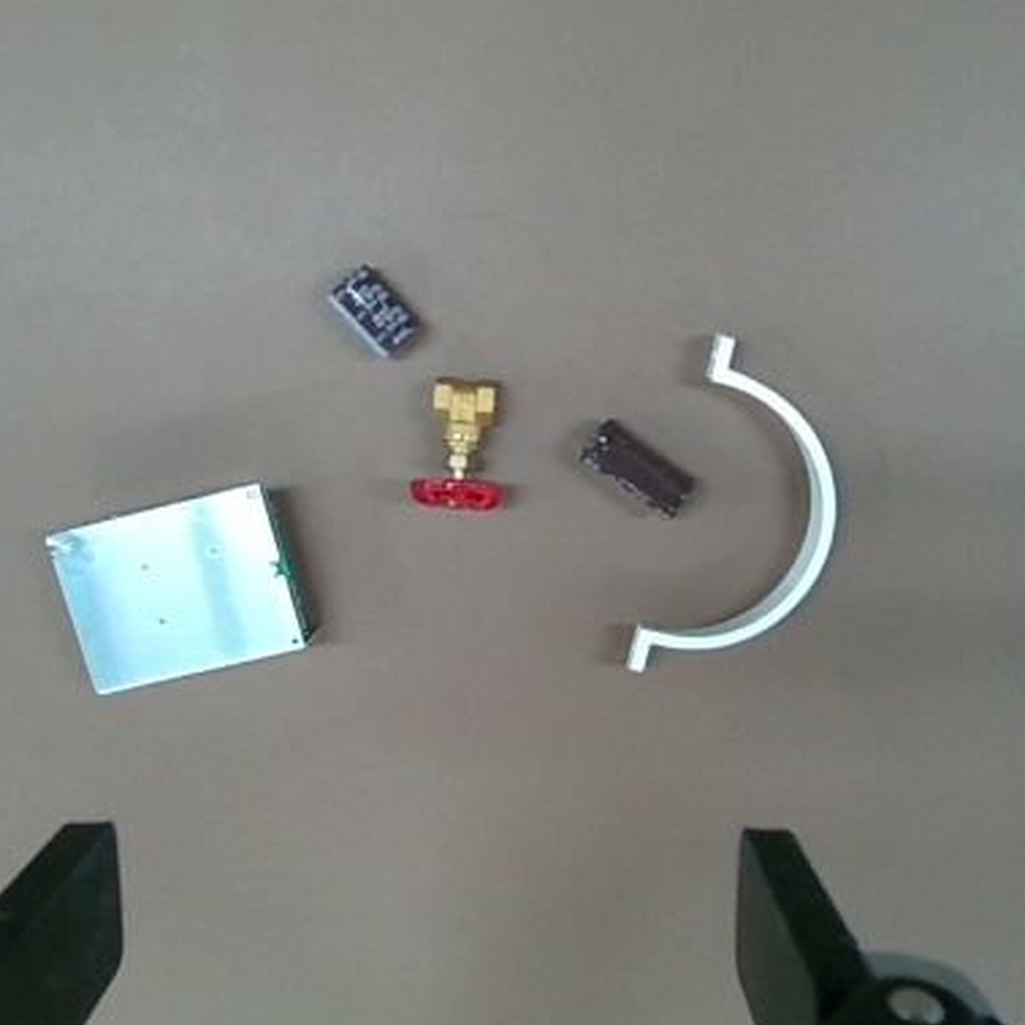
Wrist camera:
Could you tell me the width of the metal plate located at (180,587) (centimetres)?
Somewhere near 13.1 cm.
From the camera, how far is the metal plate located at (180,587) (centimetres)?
It's about 60.0 cm away.
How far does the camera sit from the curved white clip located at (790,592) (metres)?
It's 0.600 m away.
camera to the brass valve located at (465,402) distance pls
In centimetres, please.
The camera is 58.9 cm from the brass valve located at (465,402).
